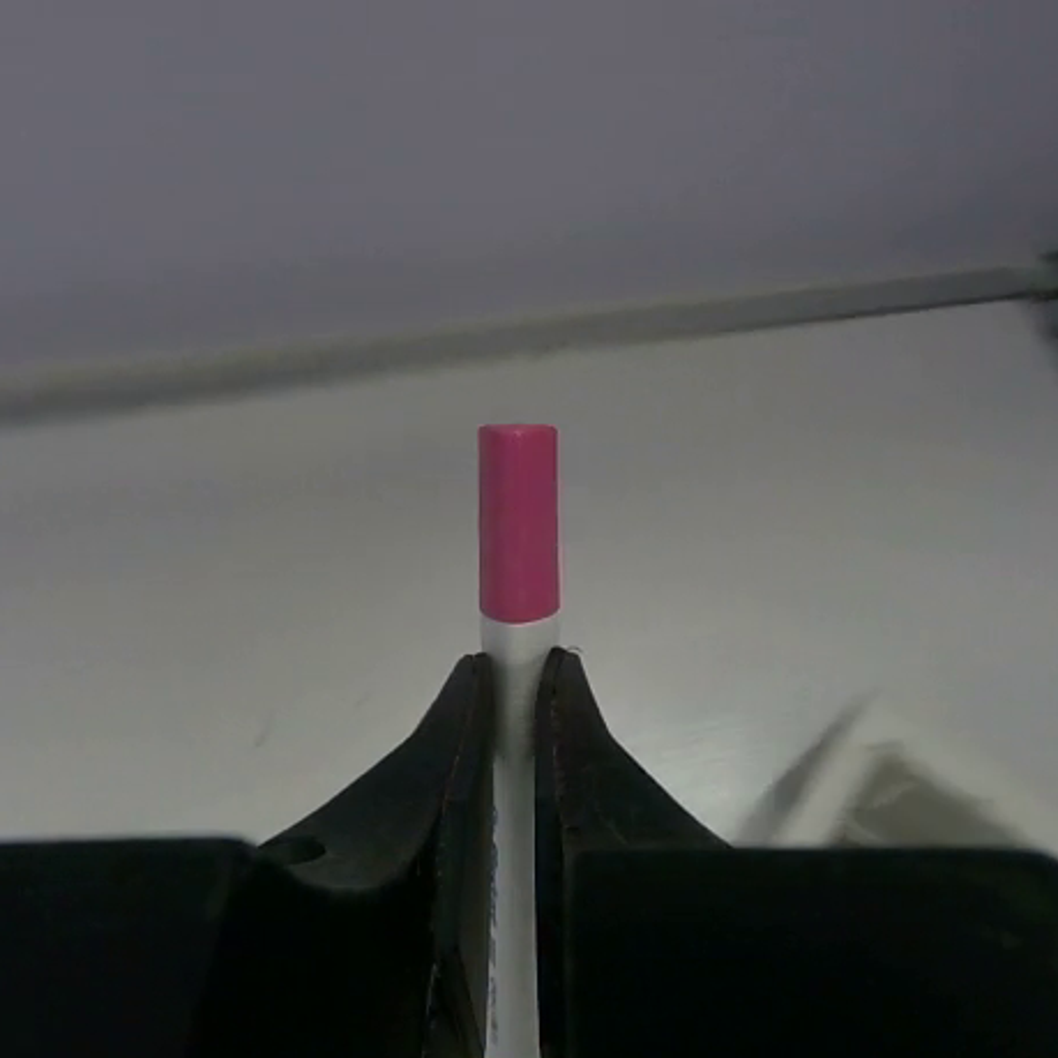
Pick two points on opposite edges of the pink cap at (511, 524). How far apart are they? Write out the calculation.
True size ≈ 1.1 cm
Edge pixels: (480, 524), (556, 524)
Size in the image = 556 − 480 = 76 px
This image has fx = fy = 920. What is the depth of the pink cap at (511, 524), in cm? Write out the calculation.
Depth = focal length × true size / size in the image = 920 × 1.1 / 76 = 13.3 cm
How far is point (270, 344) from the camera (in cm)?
51.5
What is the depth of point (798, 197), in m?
0.49
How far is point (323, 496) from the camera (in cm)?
46.4
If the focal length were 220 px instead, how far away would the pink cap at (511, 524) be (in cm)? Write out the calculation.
Depth = focal length × true size / size in the image = 220 × 1.1 / 76 = 3.2 cm
